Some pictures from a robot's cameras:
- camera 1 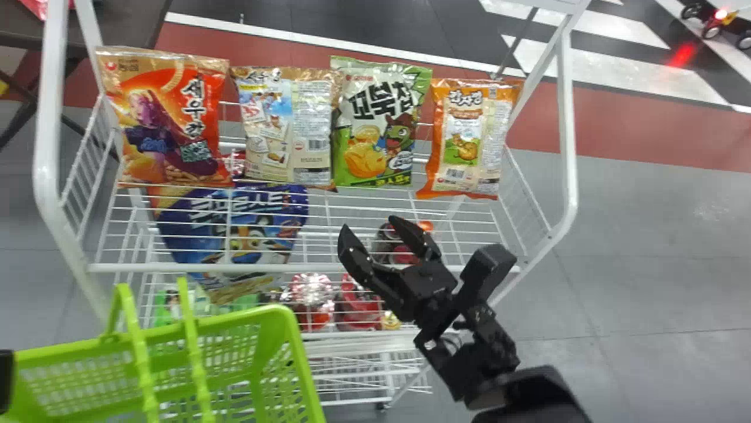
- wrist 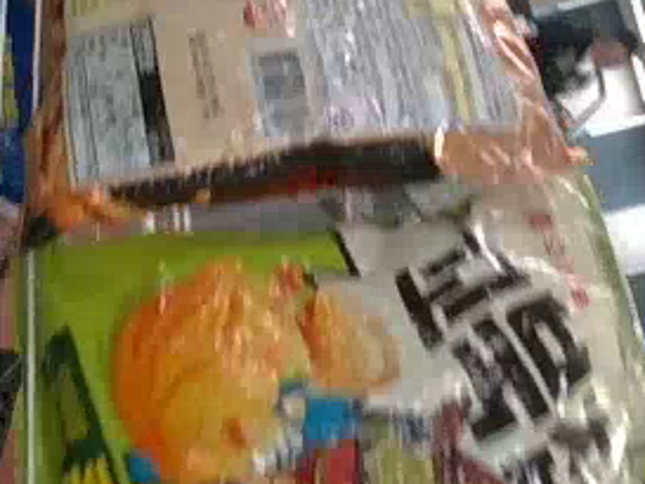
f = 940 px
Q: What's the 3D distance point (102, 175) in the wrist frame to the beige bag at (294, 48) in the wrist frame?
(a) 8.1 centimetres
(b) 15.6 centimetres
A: a
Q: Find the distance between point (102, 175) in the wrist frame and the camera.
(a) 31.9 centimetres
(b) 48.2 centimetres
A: a
